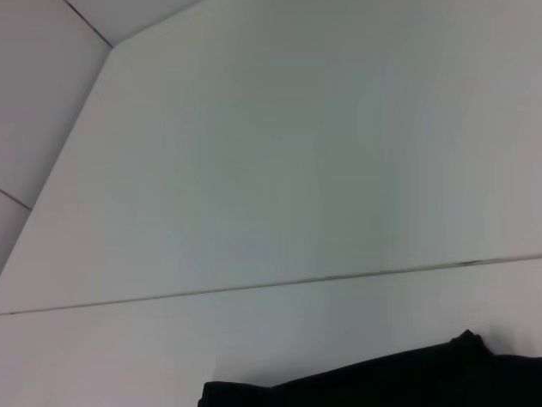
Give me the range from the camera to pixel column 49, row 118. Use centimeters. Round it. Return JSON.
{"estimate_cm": 95}
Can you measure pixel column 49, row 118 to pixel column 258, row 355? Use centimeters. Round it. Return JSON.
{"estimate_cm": 70}
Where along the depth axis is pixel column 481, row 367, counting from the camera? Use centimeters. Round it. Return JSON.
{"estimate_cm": 33}
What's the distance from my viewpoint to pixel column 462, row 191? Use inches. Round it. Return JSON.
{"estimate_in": 16}
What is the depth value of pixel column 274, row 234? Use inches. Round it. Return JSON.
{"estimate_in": 20}
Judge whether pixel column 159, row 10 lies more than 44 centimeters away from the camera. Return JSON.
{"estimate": true}
